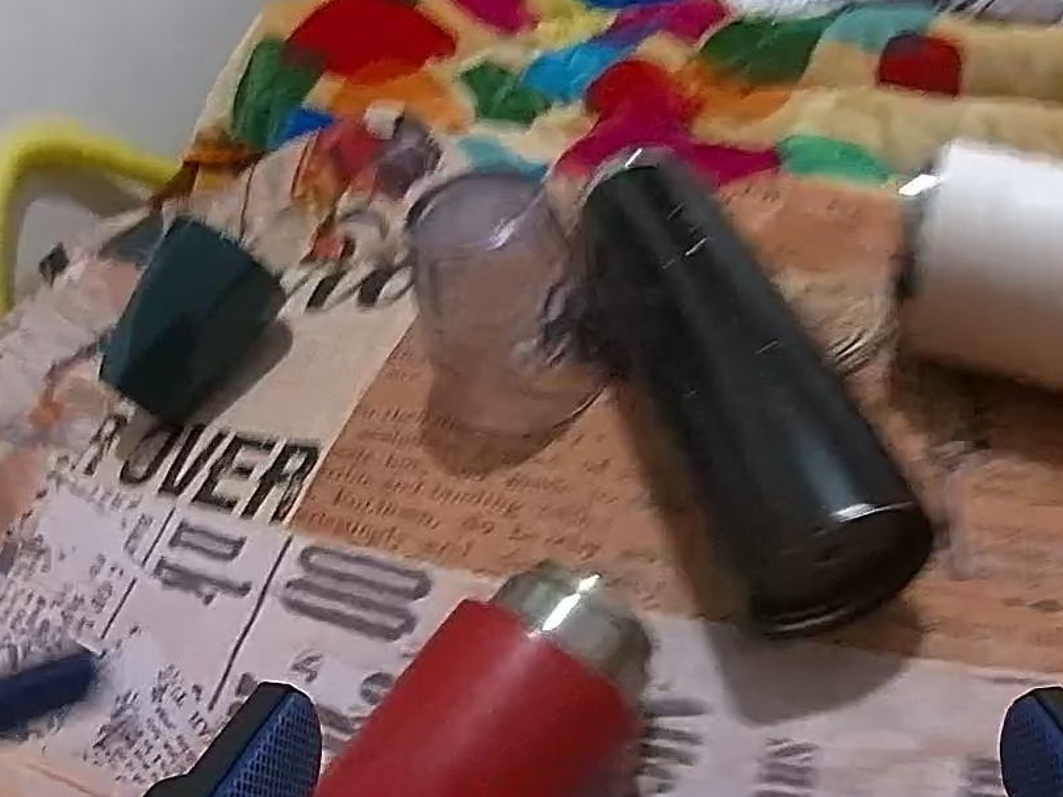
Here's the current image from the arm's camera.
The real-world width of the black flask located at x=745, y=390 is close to 6 cm.
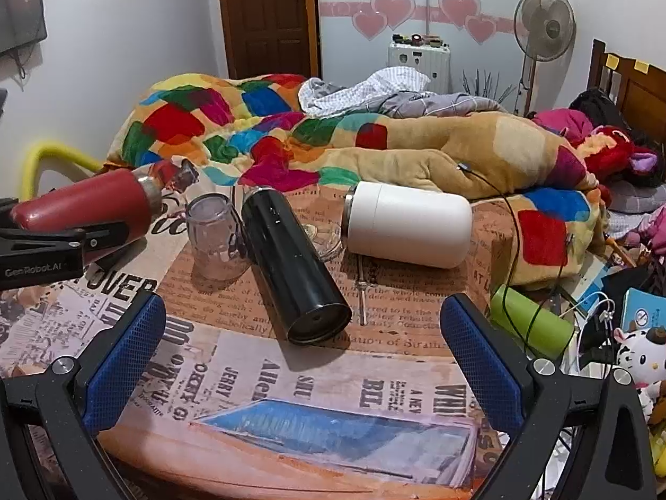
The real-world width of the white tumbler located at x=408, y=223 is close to 8 cm.
